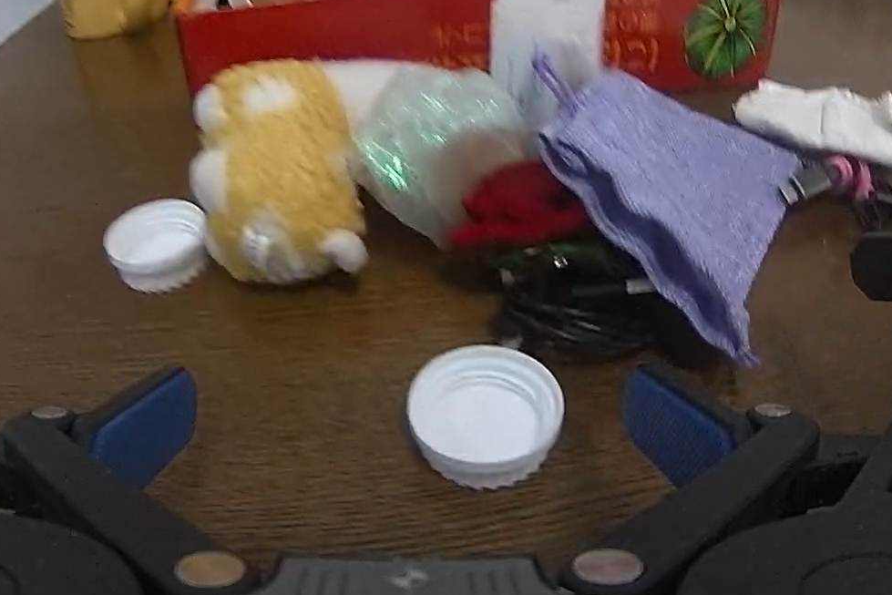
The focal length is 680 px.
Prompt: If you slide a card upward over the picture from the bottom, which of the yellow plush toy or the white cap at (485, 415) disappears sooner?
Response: The white cap.

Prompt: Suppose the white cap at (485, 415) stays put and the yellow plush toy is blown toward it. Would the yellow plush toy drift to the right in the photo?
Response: Yes.

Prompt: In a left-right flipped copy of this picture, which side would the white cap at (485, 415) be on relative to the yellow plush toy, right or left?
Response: Left.

